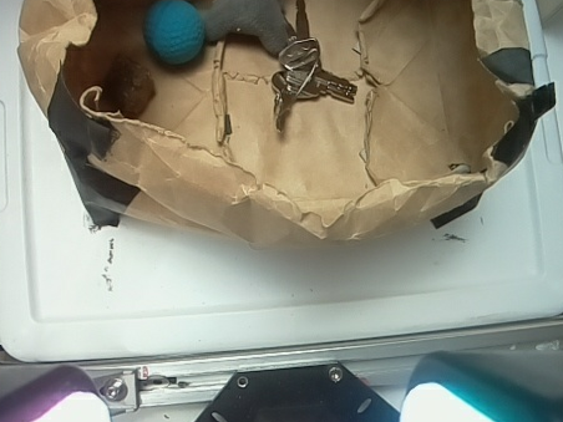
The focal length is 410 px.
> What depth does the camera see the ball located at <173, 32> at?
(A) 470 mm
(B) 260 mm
(B) 260 mm
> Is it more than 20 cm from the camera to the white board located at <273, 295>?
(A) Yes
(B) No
(A) Yes
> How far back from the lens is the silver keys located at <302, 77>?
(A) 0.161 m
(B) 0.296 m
(B) 0.296 m
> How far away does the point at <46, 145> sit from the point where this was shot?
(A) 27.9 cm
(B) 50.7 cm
(A) 27.9 cm
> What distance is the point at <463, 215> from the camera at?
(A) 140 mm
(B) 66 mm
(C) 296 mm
(C) 296 mm
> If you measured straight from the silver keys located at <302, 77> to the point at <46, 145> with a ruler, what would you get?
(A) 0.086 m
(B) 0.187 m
(B) 0.187 m
